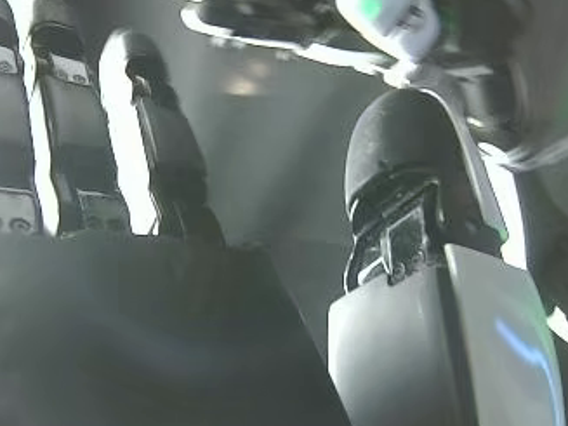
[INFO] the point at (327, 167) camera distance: 842mm.
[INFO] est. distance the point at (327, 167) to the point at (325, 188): 31mm.
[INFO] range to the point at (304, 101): 797mm.
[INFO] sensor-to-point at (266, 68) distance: 773mm.
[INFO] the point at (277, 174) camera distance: 835mm.
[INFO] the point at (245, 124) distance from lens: 792mm.
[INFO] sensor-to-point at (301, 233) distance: 869mm.
